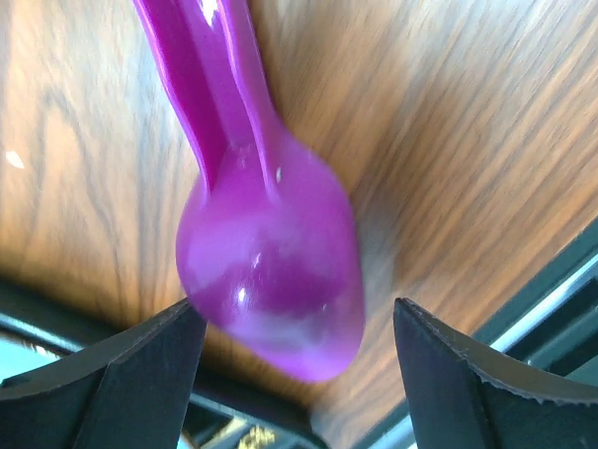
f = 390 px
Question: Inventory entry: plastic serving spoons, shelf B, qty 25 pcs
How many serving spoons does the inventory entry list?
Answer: The entry lists 25 pcs.

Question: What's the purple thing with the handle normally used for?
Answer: It looks like a spoon or scoop, normally used for scooping or serving food.

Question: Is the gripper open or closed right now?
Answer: The gripper is open, with a clear gap between its two dark fingers.

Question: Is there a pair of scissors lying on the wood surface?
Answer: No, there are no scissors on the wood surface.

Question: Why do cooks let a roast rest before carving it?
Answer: Resting lets the juices settle back into the meat so fewer run out when it's cut.

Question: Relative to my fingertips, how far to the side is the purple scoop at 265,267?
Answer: The left/right gap between the gripper fingers and the purple scoop at 265,267 measures 0.7 centimeters left.

